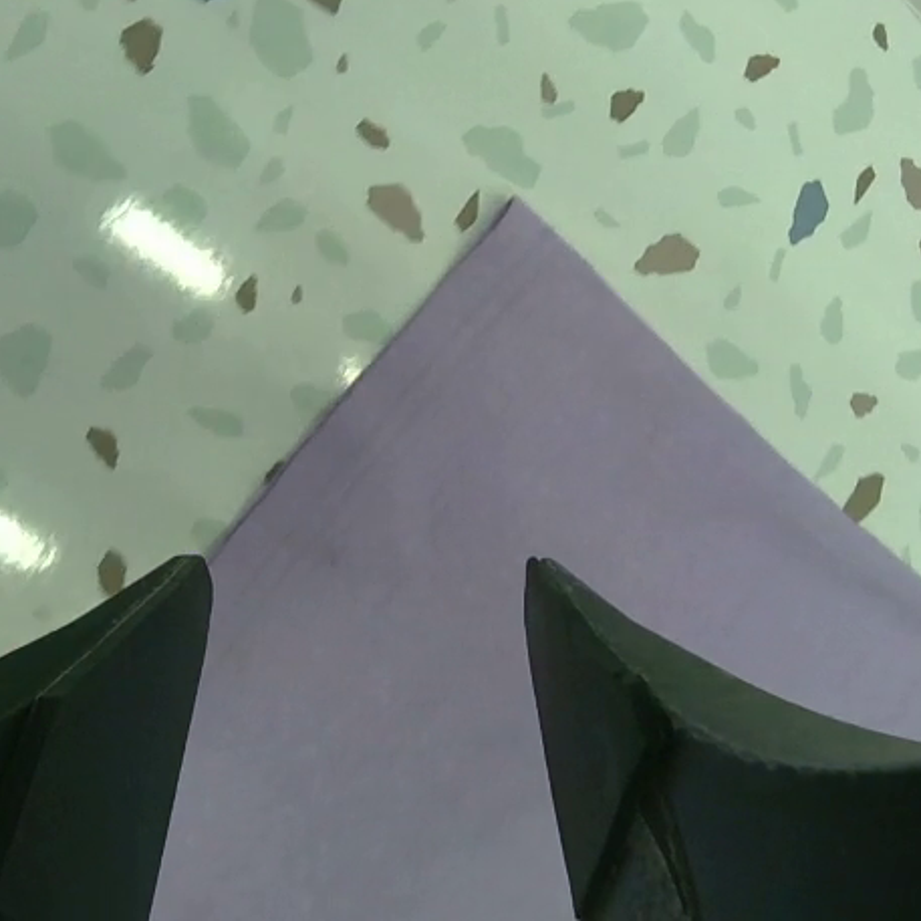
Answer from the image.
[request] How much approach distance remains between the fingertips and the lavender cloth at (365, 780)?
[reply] about 8 millimeters
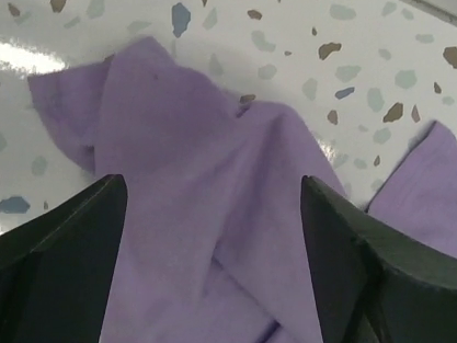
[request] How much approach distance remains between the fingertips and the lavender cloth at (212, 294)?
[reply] about 23 millimeters
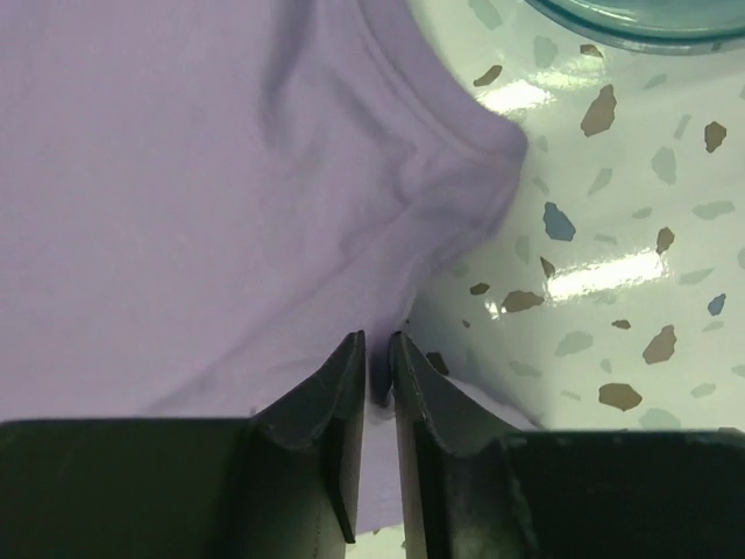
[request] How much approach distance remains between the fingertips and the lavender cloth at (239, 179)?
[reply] about 123 millimeters
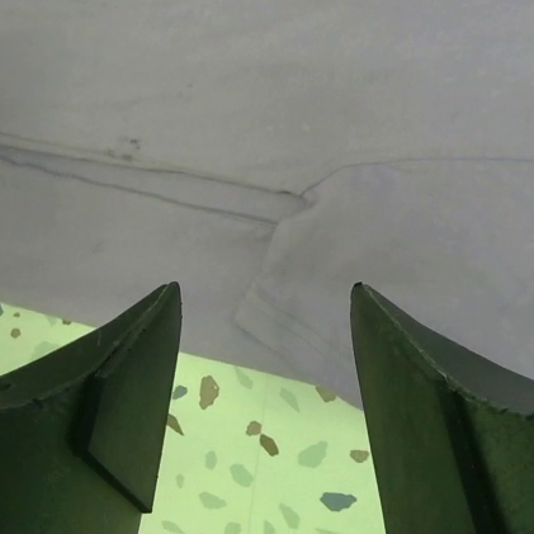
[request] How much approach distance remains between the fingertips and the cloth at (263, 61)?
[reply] about 162 millimeters
